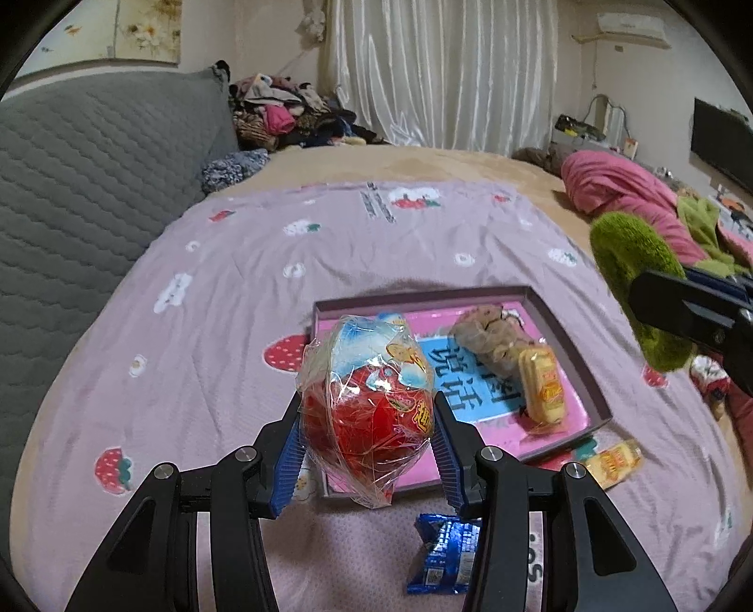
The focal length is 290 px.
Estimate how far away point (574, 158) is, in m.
0.677
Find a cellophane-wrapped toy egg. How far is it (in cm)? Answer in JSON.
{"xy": [372, 400], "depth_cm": 8.3}
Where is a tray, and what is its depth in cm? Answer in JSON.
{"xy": [576, 384], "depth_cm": 27.9}
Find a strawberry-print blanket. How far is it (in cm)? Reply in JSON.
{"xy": [225, 292], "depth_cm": 39.7}
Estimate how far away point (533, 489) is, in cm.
6.2
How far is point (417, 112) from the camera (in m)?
1.889
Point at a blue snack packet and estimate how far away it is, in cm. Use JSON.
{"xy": [444, 555], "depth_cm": 15.9}
